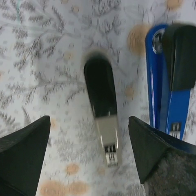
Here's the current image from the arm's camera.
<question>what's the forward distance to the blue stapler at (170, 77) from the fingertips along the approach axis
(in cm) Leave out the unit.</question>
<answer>4</answer>
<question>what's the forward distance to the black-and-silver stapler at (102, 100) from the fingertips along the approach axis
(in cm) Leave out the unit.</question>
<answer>2</answer>
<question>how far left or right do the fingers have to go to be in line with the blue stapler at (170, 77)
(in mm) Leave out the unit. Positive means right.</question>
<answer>81</answer>
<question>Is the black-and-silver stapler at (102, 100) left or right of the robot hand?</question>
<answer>right</answer>
